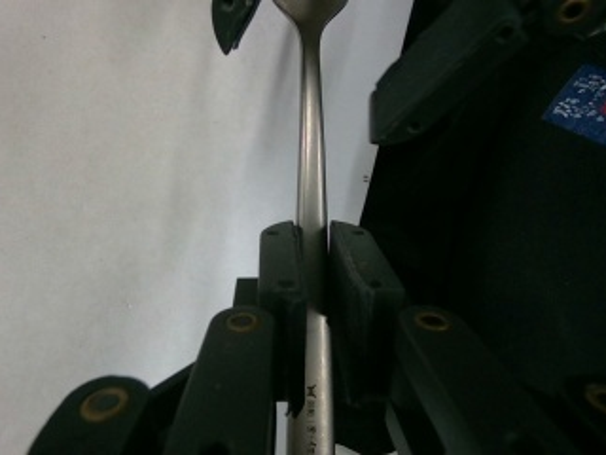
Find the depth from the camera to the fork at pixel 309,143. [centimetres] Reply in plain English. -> About 9.2 centimeters.
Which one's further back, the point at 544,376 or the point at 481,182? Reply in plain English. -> That would be the point at 481,182.
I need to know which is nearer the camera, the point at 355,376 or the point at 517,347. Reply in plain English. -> Closer: the point at 355,376
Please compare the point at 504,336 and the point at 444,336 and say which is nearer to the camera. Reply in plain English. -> The point at 444,336 sits closer.
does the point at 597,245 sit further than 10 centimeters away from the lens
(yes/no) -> yes
